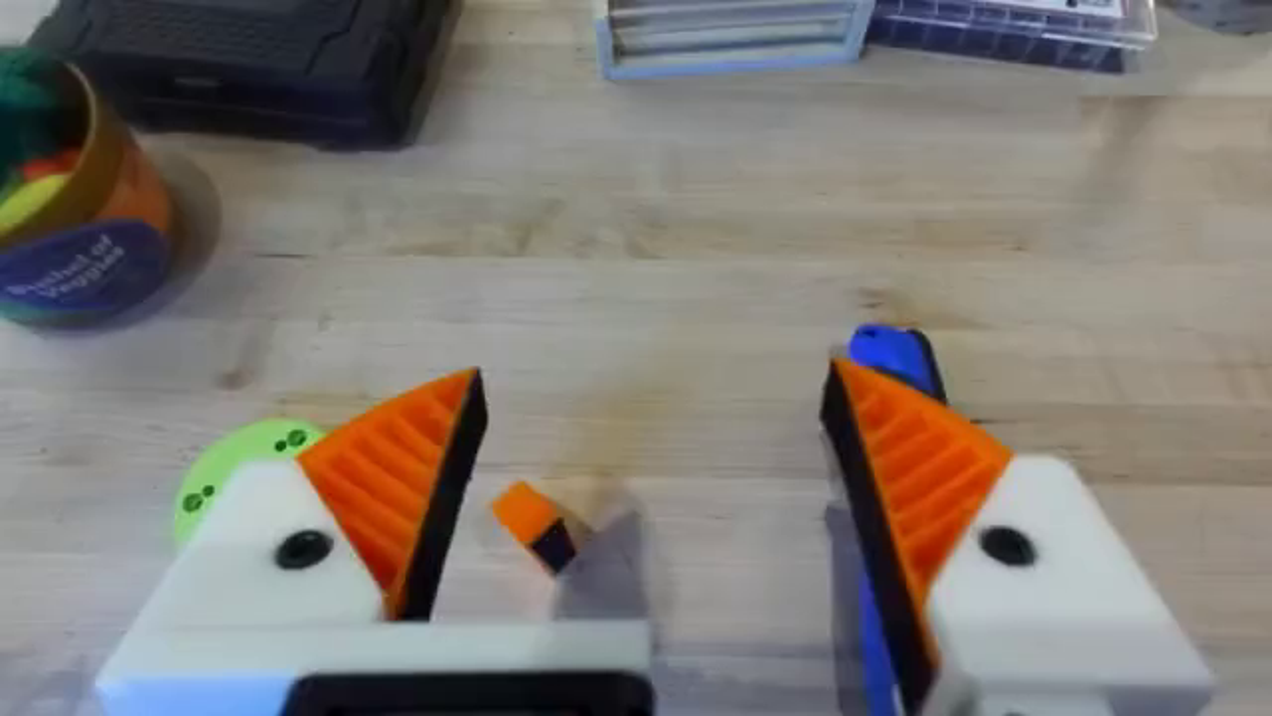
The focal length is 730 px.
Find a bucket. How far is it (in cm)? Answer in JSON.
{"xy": [90, 245], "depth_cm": 38.3}
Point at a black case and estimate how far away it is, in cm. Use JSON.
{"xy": [303, 70], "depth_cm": 43.6}
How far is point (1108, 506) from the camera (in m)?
0.39
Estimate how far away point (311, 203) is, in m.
0.47
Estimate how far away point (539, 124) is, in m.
0.50
